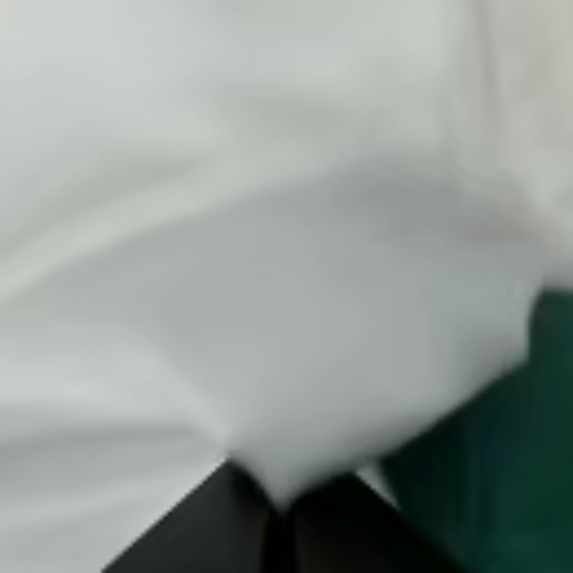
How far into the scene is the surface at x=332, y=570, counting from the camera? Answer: 11.6 cm
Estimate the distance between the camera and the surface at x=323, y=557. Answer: 11.9 cm
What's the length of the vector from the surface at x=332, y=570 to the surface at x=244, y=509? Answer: 2.0 cm
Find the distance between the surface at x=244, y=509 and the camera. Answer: 13.2 cm
